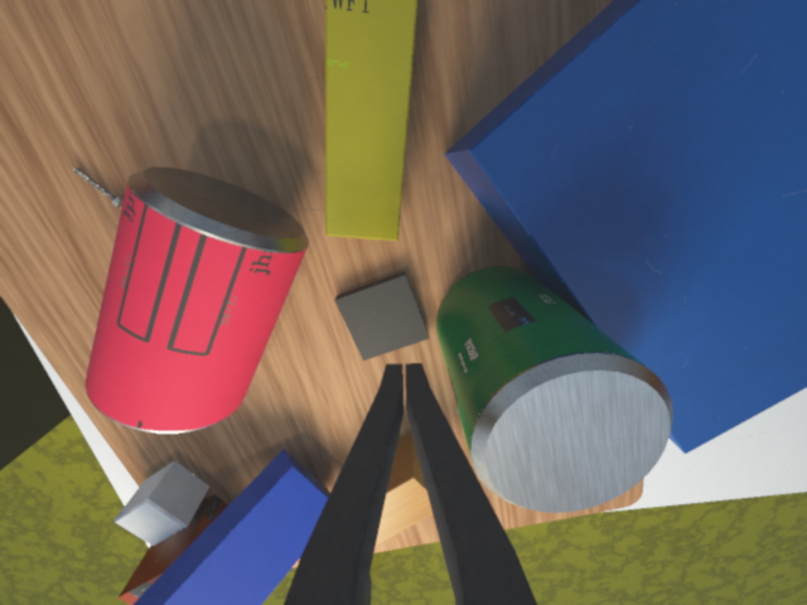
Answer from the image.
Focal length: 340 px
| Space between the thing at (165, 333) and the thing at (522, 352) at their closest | 8 centimetres |
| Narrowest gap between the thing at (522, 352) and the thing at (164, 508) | 22 centimetres |
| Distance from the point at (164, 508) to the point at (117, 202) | 20 centimetres |
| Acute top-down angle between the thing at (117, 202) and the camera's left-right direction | 45 deg |
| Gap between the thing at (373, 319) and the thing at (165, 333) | 3 centimetres |
